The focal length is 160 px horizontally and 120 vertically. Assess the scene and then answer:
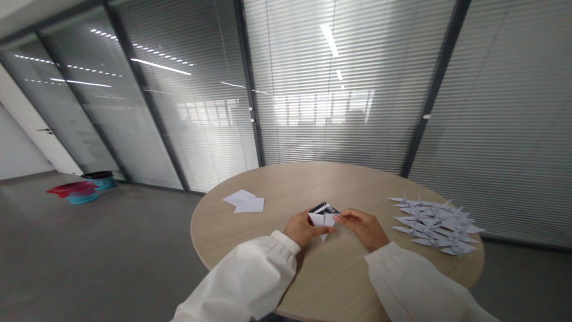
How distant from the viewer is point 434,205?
472mm

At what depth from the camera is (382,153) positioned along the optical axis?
1854 mm

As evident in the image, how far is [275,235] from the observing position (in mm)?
306

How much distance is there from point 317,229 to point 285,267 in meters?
0.105

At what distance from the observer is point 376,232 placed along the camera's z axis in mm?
282

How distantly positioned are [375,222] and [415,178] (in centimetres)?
103.9

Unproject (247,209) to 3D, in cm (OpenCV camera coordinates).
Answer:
(-12.1, 20.4, 50.7)

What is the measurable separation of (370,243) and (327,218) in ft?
0.309

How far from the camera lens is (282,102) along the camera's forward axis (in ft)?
22.551

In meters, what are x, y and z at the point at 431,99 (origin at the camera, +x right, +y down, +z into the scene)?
(0.793, -0.448, 0.882)

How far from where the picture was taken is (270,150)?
57.94 inches

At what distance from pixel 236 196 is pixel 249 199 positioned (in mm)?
60

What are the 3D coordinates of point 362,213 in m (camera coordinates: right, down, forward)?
(0.159, 0.144, 0.324)

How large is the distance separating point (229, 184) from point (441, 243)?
70.9 centimetres

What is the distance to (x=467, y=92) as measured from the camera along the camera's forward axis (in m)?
0.877

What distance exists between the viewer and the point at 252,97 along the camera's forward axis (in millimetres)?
1226

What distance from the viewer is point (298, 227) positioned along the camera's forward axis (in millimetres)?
313
